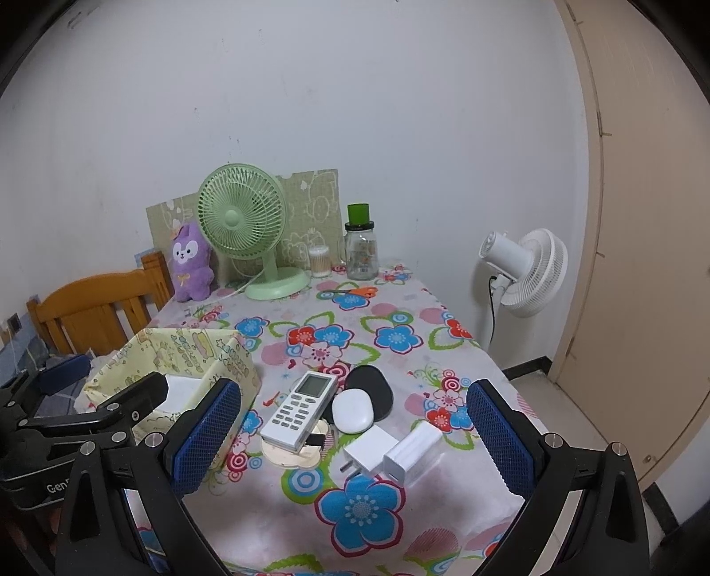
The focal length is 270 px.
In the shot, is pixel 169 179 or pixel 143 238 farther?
pixel 143 238

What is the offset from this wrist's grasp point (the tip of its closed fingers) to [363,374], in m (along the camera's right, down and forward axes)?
(0.012, 0.051, 0.202)

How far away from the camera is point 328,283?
0.69m

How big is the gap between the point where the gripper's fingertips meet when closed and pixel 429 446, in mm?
150

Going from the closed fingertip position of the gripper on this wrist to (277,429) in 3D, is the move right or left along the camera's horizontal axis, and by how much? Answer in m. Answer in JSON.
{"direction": "left", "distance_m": 0.082}

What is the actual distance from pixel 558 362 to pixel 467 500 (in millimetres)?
1323

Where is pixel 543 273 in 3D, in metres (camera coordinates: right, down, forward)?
(0.516, -0.081, 0.607)

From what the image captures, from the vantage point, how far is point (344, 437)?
0.936ft

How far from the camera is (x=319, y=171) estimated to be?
680mm

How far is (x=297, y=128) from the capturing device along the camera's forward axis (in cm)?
61.3

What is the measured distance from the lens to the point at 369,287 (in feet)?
2.10

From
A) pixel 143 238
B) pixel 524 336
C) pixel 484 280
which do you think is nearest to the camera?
pixel 143 238

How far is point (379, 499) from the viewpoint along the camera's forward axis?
21.1 centimetres

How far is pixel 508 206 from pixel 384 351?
737 mm

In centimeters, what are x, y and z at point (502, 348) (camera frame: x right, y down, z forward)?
(68.1, 20.6, 109.6)

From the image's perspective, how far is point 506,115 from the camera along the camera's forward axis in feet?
2.10

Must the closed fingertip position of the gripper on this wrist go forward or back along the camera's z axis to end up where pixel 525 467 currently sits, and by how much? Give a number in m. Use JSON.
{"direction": "back", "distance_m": 0.070}

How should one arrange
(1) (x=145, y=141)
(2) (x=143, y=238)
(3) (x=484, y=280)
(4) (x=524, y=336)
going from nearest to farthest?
(1) (x=145, y=141) < (2) (x=143, y=238) < (3) (x=484, y=280) < (4) (x=524, y=336)

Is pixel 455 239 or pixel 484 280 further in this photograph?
pixel 484 280

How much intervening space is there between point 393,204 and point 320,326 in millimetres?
447

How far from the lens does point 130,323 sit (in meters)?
0.73

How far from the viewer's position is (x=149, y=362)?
0.34 m

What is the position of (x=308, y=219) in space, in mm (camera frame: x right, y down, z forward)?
(-125, -237, 736)

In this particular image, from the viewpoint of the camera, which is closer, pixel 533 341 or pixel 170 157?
pixel 170 157

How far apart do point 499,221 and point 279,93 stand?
2.626 ft

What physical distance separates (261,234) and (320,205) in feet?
0.83

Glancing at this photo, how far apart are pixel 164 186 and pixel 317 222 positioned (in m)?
0.49
